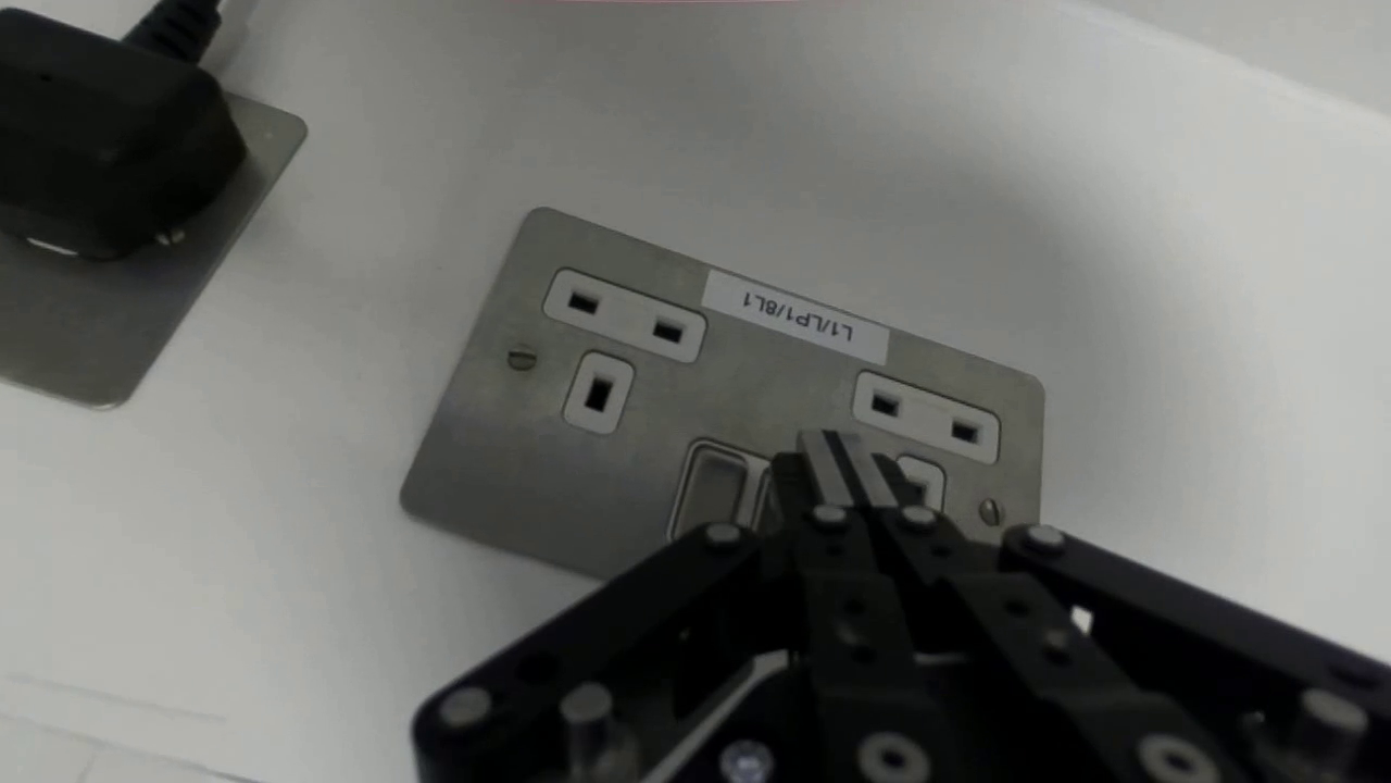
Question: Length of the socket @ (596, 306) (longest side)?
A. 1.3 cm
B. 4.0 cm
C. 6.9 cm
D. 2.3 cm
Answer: B

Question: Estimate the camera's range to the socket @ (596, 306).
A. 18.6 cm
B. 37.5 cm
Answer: A

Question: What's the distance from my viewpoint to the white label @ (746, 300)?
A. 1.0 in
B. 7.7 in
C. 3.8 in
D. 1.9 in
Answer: B

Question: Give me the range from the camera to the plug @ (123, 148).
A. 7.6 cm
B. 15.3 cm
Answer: B

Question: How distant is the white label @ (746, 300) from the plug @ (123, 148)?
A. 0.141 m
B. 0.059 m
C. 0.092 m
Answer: A

